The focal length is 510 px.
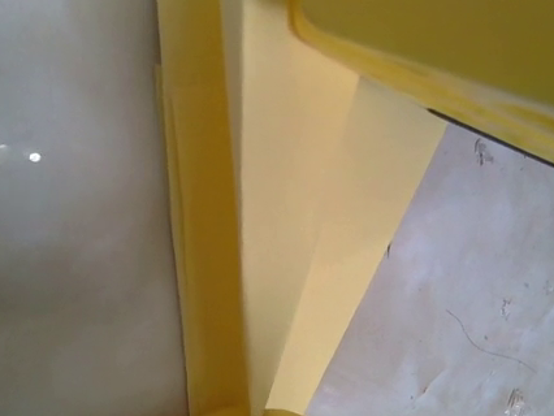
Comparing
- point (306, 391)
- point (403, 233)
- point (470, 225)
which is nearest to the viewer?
point (306, 391)

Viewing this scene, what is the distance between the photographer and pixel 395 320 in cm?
12.6

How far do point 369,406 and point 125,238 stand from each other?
0.078 meters

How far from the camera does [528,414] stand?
0.193 m

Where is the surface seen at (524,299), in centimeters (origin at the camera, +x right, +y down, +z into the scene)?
(8.6, 3.2, 18.0)

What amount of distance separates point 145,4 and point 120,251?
36 mm

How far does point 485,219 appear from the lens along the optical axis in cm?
15.4

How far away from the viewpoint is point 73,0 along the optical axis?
0.225 ft

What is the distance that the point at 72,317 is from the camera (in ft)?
0.233

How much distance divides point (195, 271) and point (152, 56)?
0.110ft

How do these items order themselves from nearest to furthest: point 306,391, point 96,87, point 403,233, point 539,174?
point 96,87, point 306,391, point 403,233, point 539,174

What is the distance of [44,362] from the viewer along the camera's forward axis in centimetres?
6.9

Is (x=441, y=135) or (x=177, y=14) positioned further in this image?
(x=441, y=135)

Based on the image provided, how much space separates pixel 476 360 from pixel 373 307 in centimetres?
6.0

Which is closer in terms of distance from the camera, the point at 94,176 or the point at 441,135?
the point at 94,176

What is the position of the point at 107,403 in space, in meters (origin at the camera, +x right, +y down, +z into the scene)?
(-0.026, 0.030, 0.076)

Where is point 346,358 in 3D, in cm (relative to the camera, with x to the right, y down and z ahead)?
(1.6, 3.4, 11.4)

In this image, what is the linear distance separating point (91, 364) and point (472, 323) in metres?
0.119

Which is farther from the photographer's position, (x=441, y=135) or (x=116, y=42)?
(x=441, y=135)

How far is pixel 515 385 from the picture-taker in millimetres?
181

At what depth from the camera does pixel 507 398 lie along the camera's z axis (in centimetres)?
17.8

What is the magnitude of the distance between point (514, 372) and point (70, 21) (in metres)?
0.177

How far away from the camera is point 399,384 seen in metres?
0.130
